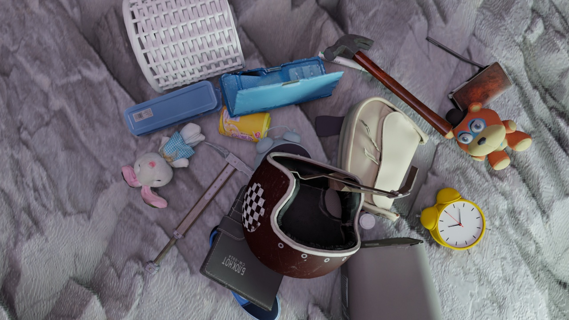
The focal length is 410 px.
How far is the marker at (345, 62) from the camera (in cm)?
90.2
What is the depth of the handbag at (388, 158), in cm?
83.8
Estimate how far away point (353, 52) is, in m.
0.84
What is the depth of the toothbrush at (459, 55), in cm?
90.7
